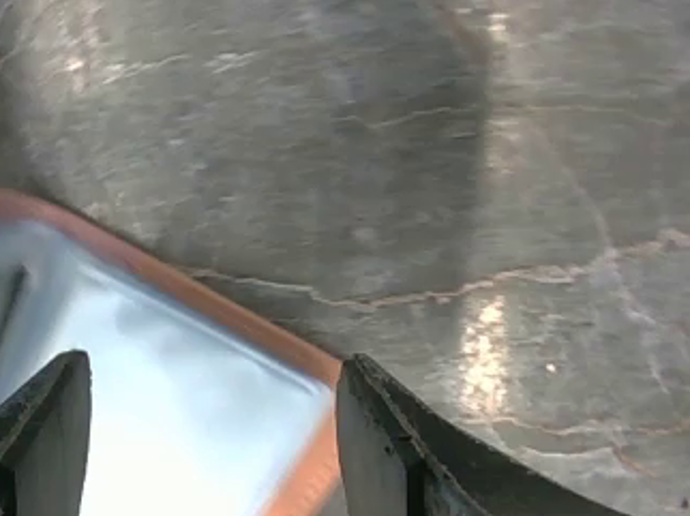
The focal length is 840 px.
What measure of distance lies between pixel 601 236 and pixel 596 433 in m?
0.04

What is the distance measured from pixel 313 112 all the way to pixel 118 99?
3.7cm

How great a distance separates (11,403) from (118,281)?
2.04 inches

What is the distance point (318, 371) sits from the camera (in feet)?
0.57

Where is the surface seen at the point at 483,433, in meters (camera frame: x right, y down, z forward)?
(0.028, 0.037, 0.179)

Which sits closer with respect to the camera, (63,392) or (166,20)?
(63,392)

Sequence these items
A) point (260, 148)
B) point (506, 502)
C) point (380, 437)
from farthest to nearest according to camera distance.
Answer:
1. point (260, 148)
2. point (380, 437)
3. point (506, 502)

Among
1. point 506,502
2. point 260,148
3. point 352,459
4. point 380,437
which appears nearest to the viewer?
point 506,502

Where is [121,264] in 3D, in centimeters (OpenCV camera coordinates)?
(-4.5, 0.1, 16.5)

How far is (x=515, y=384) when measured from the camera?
17.5 cm

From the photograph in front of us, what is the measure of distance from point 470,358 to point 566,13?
0.220 ft

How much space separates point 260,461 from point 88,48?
90 mm

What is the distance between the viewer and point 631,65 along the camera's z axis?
154 mm

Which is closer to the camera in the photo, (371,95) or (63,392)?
(63,392)

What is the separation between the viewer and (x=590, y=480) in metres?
0.18

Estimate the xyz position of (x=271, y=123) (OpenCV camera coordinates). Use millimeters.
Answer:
(-14, -25, 159)

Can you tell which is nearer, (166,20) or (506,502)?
(506,502)

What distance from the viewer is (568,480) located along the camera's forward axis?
0.597 feet

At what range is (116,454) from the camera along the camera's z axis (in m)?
0.17

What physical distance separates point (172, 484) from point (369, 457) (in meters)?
0.07

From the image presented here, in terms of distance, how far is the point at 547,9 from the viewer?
0.15 m

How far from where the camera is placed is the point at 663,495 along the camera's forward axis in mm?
182

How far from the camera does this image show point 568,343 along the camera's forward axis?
17.2cm
